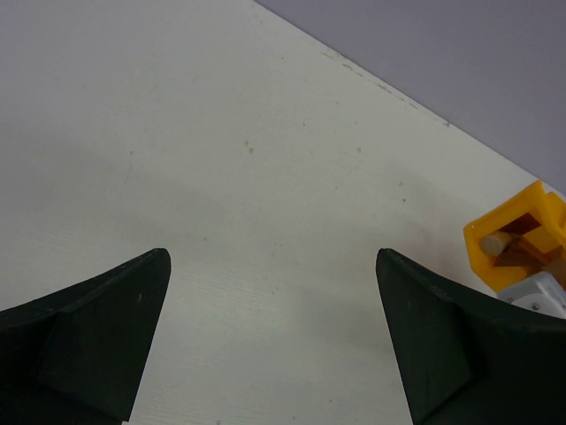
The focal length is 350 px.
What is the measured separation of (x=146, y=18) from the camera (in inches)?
16.87

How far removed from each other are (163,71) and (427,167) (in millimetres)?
441

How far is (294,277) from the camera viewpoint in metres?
0.43

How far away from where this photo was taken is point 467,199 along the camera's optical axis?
0.62 meters

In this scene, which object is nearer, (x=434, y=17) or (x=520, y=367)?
(x=520, y=367)

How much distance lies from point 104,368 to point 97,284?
0.02 m

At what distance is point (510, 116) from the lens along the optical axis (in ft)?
2.00

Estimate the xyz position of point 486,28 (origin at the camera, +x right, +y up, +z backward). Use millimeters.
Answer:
(279, 262, -479)

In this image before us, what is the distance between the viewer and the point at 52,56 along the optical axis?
1.203 ft

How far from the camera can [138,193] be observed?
1.210 ft

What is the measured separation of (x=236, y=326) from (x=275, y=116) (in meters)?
0.28

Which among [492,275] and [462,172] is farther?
[462,172]

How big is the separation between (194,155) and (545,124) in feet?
2.01

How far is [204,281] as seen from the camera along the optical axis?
376mm

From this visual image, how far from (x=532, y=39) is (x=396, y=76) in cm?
19.1

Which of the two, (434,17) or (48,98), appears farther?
(434,17)

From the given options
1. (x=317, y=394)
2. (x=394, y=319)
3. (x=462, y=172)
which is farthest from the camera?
(x=462, y=172)

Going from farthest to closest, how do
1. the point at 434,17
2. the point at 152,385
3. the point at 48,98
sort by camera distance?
1. the point at 434,17
2. the point at 48,98
3. the point at 152,385

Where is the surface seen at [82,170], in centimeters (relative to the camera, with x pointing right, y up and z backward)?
(-21.1, 4.6, -35.0)

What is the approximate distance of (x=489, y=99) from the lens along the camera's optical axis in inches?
23.06

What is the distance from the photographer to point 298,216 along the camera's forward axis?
1.482 ft

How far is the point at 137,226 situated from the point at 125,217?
15mm

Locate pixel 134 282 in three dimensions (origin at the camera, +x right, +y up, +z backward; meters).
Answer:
(-0.047, -0.021, -0.106)
